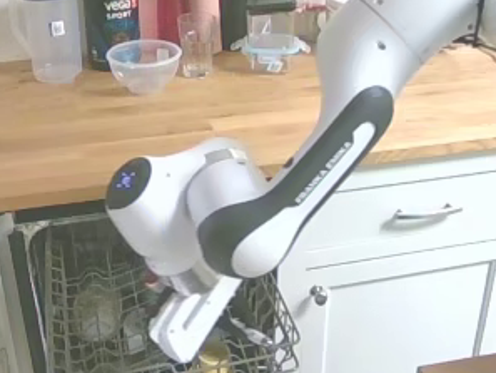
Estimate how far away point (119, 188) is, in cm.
76.4
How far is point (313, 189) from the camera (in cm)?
69.0
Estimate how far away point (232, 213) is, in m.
0.692
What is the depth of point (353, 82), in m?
0.690
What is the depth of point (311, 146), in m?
0.689
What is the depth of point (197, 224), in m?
0.734
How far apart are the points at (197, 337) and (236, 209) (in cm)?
25.2
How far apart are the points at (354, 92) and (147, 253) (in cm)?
30.0
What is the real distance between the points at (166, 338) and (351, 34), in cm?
42.5
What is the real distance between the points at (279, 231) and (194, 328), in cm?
23.5
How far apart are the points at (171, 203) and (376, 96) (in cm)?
25.3
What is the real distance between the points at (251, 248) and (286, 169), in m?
0.088
